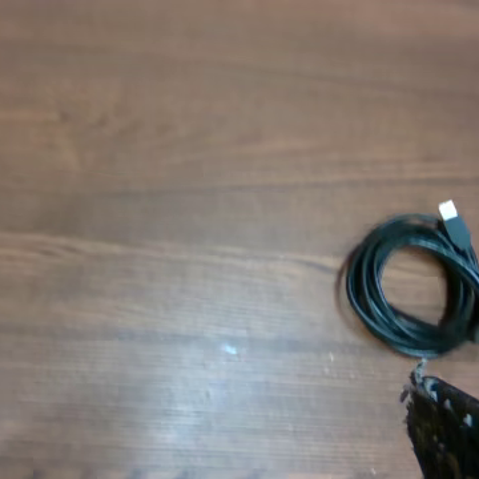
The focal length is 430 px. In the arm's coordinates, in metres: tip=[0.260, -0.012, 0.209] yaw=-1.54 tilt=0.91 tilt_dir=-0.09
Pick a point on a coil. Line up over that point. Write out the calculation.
Coil: pixel (477, 293)
Going straight down, the gripper lands at: (152, 429)
Offset right in the picture ~ 0.254 m
Offset up in the picture ~ 0.102 m
Picture right, in the arm's axes = (cos(yaw), sin(yaw)) = (cos(-1.54), sin(-1.54)) = (0.031, -1.000)
Picture up, in the arm's axes = (-sin(yaw), cos(yaw)) = (1.000, 0.031)
Move = offset right * picture right + offset up * picture up = 0.254 * (0.031, -1.000) + 0.102 * (1.000, 0.031) = (0.110, -0.251) m
Goal = tip + move = (0.260, -0.012) + (0.110, -0.251) = (0.370, -0.263) m
Distance to move = sqrt(0.110**2 + (-0.251)**2) = 0.274 m
Lined up to begin with (within 0.02 m)? 0.274 >= 0.02, so no
